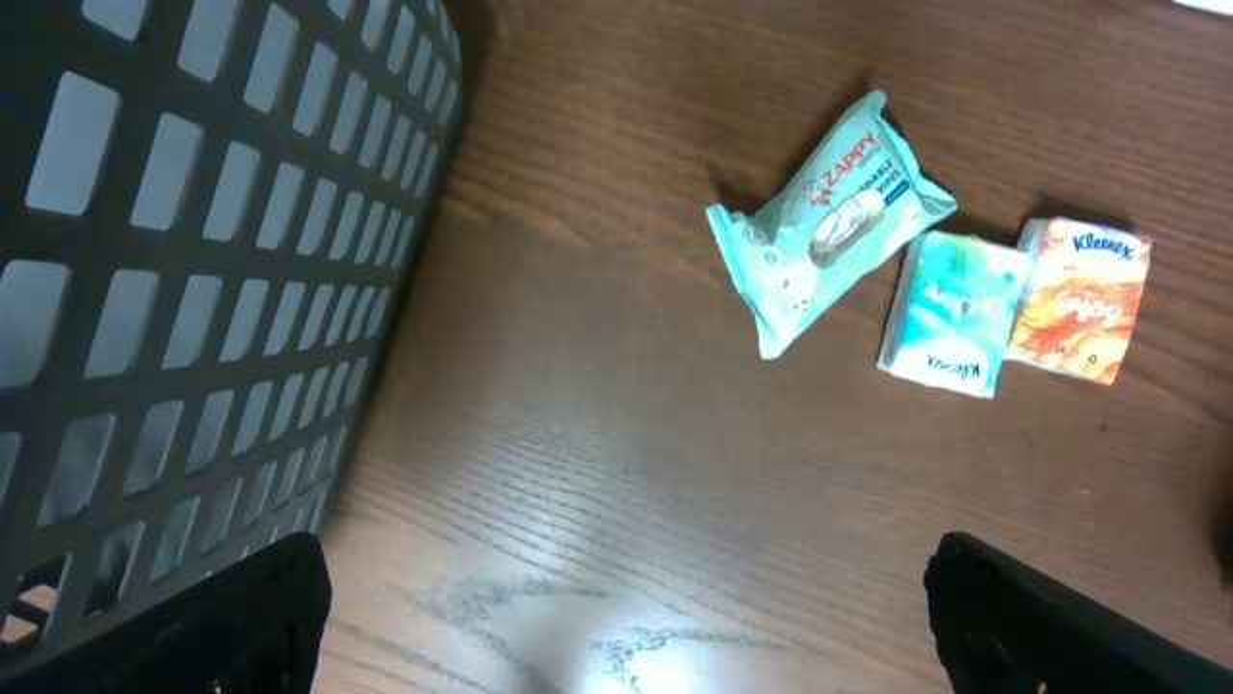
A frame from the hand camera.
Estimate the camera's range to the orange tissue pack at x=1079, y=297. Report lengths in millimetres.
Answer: 297 millimetres
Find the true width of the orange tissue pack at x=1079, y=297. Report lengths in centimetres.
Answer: 5.2 centimetres
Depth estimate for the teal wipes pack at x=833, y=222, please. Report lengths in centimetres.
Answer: 29.6 centimetres
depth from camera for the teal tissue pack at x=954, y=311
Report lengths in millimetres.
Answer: 303 millimetres
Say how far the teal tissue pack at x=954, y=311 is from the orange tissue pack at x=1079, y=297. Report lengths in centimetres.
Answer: 5.9 centimetres
